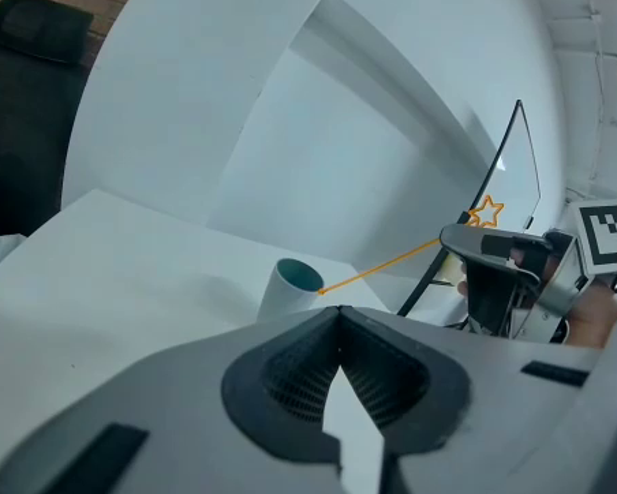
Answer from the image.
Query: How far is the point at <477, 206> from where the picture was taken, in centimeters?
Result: 63.3 cm.
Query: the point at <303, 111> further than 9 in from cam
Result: Yes.
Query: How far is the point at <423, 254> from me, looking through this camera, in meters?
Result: 1.192 m.
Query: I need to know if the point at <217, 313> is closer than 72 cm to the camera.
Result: Yes.
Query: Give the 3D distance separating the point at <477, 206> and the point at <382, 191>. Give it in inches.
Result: 15.7 in.
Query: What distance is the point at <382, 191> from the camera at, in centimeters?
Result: 84.6 cm.
